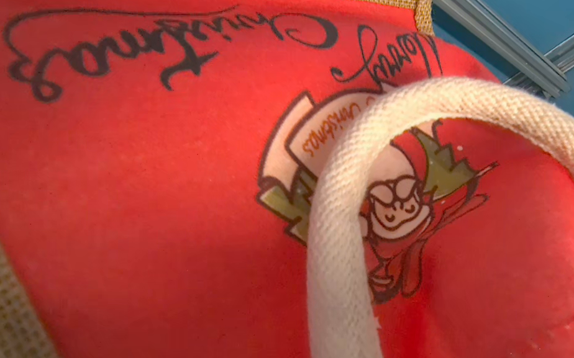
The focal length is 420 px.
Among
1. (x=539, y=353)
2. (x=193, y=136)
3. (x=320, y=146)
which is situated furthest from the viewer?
(x=320, y=146)

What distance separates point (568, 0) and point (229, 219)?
65.9 centimetres

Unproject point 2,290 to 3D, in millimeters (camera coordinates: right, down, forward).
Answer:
(-54, 21, 95)

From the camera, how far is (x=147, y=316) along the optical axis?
10.1 centimetres

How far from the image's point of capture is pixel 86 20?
0.438ft

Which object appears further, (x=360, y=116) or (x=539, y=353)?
(x=360, y=116)

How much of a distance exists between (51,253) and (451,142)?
12.3 cm

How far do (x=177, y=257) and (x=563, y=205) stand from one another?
11.5 centimetres

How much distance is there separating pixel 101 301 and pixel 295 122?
77 mm

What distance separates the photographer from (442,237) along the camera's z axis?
0.135m

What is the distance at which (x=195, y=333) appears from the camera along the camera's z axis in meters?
0.105

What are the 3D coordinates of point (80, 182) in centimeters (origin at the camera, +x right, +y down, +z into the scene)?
(-4.6, 0.2, 11.1)

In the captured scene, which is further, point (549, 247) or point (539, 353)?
point (549, 247)

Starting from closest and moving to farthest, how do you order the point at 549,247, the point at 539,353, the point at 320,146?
the point at 539,353 < the point at 549,247 < the point at 320,146

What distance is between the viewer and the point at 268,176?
13.7cm

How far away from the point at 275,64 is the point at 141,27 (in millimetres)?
41

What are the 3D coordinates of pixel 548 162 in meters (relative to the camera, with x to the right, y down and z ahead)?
(0.091, -0.006, 0.130)

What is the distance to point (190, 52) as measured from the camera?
14.3cm

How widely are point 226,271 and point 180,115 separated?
4.5 centimetres

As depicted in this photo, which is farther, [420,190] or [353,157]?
[420,190]

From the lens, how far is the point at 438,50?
7.94 inches

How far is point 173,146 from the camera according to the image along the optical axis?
12.6 centimetres

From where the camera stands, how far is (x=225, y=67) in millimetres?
146
